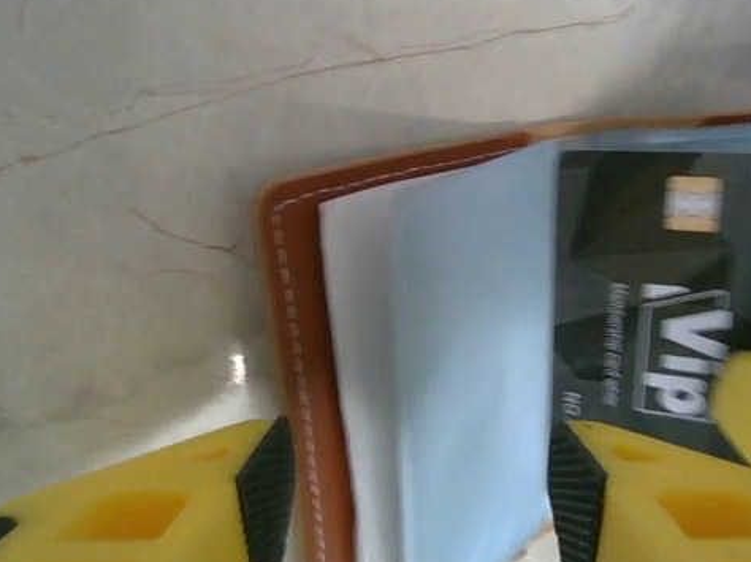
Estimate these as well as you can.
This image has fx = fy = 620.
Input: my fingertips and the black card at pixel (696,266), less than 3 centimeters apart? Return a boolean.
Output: False
